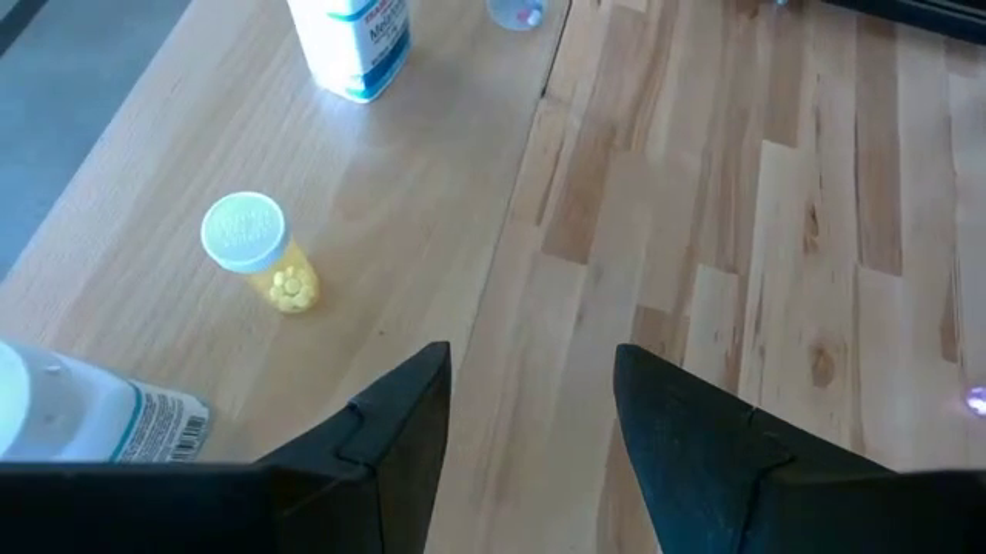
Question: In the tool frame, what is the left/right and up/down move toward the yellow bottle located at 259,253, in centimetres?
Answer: Shift it 8.7 centimeters to the left and 0.9 centimeters up.

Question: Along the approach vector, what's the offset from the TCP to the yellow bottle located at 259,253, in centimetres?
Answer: 5.7 centimeters from the fingertips.

